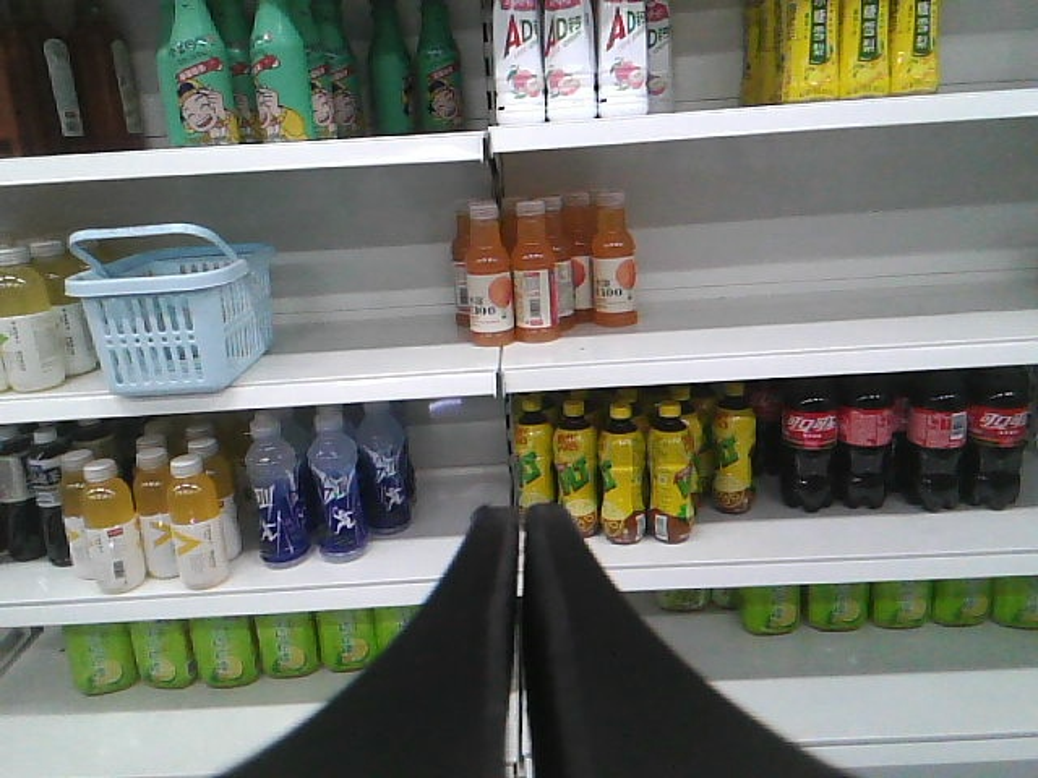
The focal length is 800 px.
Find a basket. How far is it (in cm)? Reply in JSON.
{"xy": [172, 308], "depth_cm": 96.5}
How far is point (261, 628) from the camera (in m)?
1.288
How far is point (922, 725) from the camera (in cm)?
113.5
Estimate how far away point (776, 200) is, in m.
1.306
